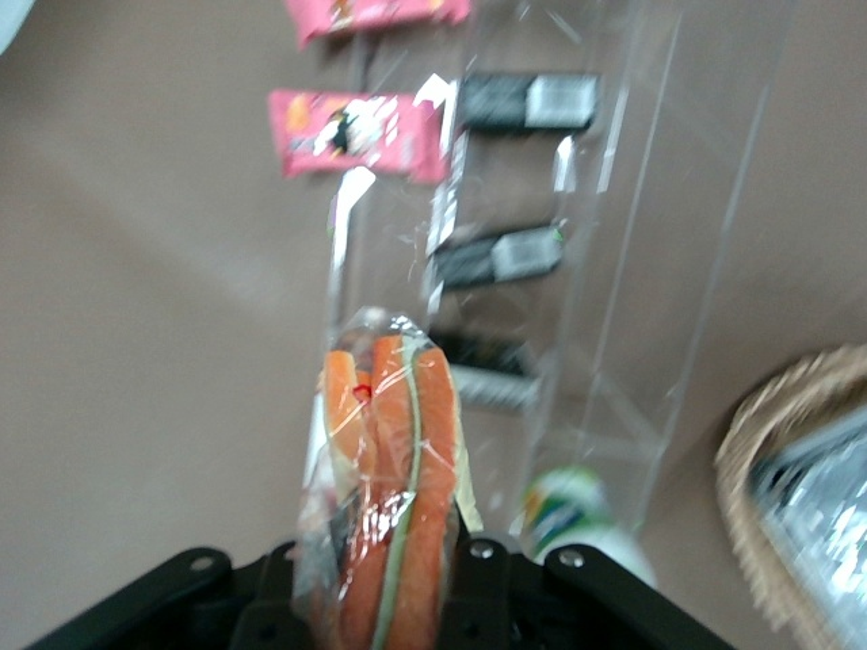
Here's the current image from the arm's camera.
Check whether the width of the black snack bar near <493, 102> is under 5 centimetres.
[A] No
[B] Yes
B
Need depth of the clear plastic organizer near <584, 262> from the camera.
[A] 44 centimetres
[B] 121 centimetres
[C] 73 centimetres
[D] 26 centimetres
A
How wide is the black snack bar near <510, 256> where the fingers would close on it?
3 centimetres
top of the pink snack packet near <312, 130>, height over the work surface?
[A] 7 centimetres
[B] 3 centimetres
A
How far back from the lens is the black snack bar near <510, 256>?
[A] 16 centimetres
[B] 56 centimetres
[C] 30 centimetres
C
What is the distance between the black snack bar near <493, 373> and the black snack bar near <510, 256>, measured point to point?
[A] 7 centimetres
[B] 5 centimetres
A
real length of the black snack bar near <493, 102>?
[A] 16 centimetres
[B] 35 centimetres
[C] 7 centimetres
C
